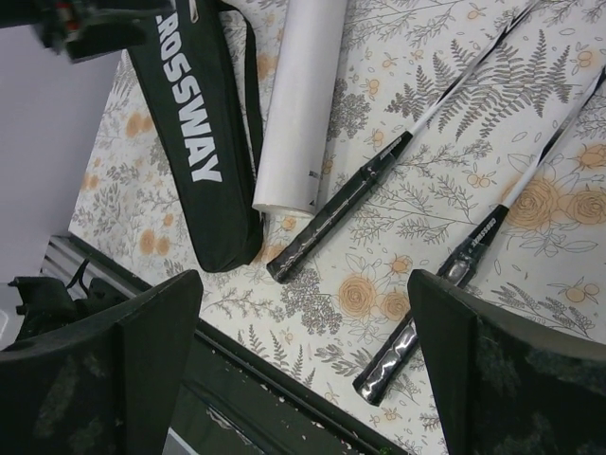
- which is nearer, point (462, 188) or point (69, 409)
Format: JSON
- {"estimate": "point (69, 409)"}
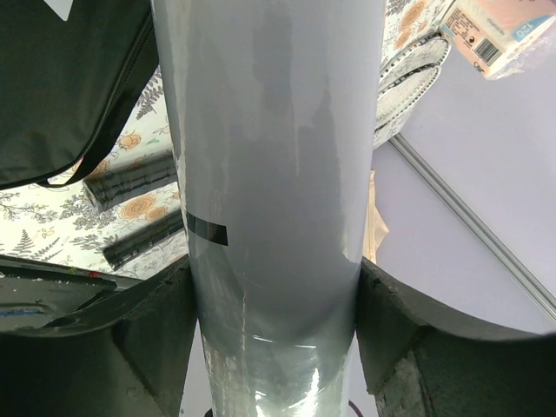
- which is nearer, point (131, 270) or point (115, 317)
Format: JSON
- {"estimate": "point (115, 317)"}
